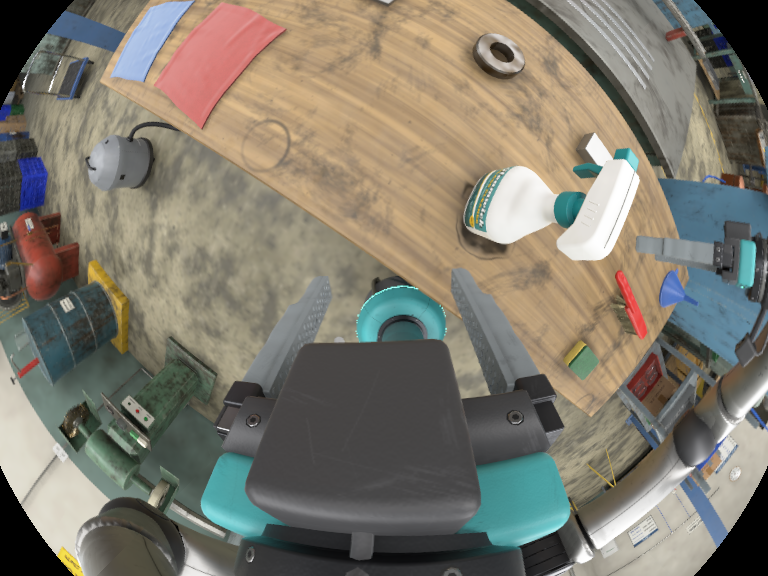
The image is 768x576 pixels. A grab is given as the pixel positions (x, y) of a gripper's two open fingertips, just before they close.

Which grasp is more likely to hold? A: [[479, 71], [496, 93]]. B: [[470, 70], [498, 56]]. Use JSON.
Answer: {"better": "B", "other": "finger_hits_object"}

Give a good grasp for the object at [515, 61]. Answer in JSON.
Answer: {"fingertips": [[472, 71], [495, 54]]}

